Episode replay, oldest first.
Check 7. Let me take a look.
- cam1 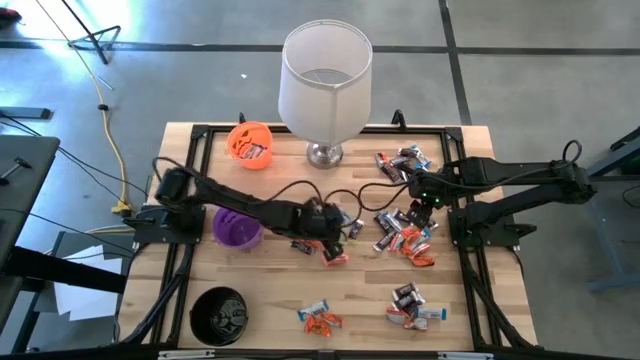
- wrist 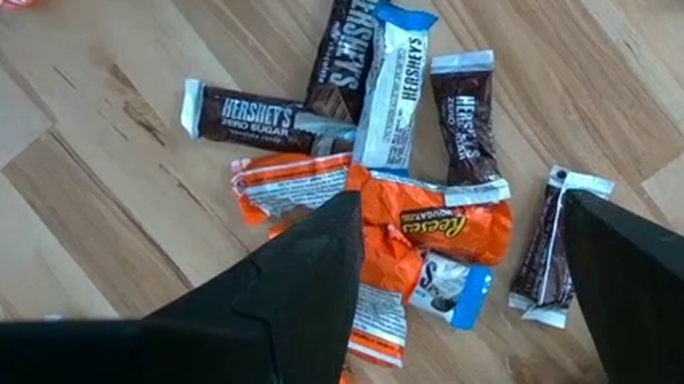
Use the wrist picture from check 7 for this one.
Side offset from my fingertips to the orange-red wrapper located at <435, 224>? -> Probably 0.3 centimetres left.
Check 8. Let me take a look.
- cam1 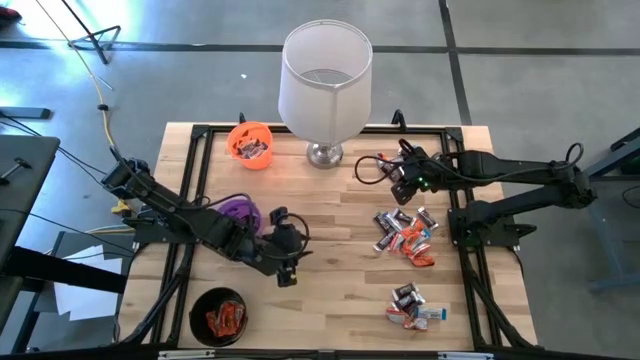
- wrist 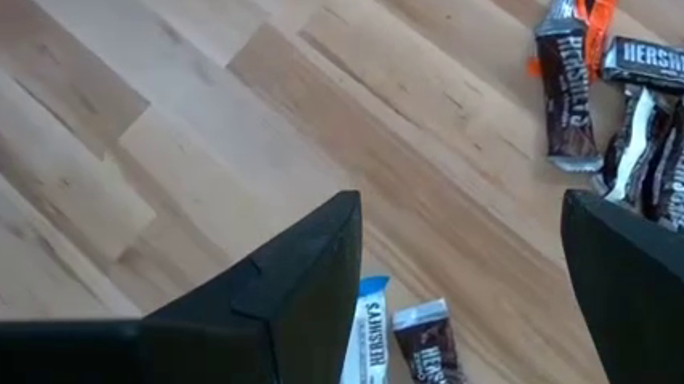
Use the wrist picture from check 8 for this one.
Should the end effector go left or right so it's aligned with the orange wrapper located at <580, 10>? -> Right!
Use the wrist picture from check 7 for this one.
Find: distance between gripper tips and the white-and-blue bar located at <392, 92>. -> That's about 14.8 centimetres.
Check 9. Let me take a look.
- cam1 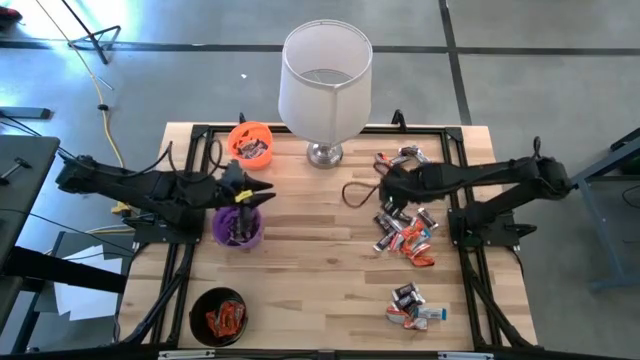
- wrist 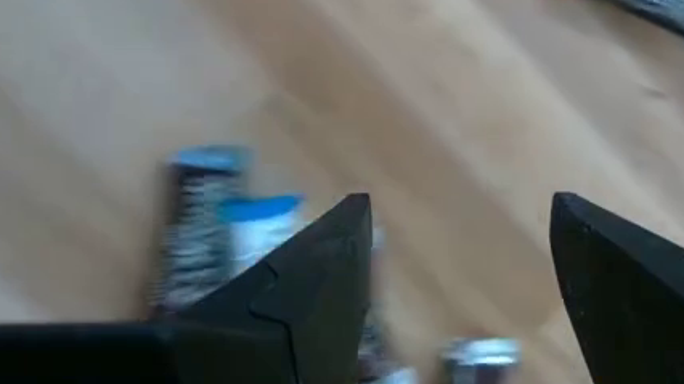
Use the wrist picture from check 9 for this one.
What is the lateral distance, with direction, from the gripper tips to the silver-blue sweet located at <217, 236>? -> 9.2 centimetres left, roughly.
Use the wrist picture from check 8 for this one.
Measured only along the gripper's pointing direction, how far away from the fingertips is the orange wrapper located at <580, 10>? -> Around 21.2 centimetres to go.
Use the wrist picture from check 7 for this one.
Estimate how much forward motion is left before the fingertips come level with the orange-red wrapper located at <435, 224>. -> The orange-red wrapper located at <435, 224>: 12.6 centimetres.
